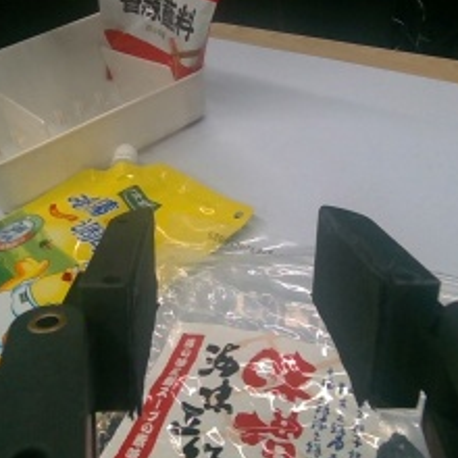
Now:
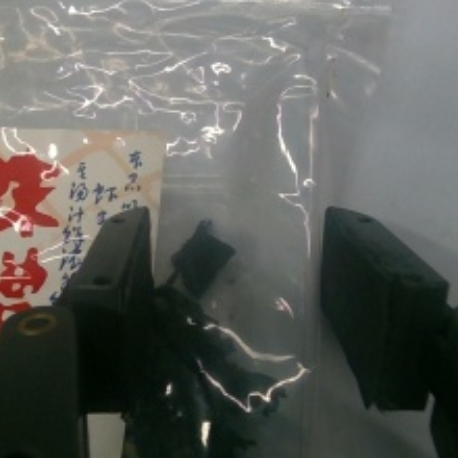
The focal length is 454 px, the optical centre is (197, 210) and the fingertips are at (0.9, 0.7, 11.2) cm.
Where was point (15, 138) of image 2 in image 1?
[288, 343]
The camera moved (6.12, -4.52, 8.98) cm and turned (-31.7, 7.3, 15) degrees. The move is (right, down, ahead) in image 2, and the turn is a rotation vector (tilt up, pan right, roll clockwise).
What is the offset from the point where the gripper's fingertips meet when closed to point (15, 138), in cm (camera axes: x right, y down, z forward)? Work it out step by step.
In image 1: (288, 343)
Lens distortion: small
Without the rotation = (288, 343) rotated by (31.7, -7.3, -15) degrees = (226, 67)
Parallax in x = 226 - 15 = 211 px
Pixels from centre = 226 - 197 = 29 px
Depth = (focal length * move right - pixels from centre * move ahead) / parallax = (454 * 6.12 - 29 * 8.98) / 211 = (2778.48 - 260.42) / 211 = 2518.06 / 211 = 11.9 cm
Right of the camera = (x - centre x) * depth / focal length = (15 - 197) * 11.9 / 454 = -4.8 cm
Down from the camera = (y - centre y) * depth / focal length = (138 - 210) * 11.9 / 454 = -1.9 cm
From the fingertips = (right, down, depth) - fingertips = (-4.8, -1.9, 11.9) - (0.9, 0.7, 11.2) = (-5.7, -2.6, 0.7) cm
Between the fingers? no
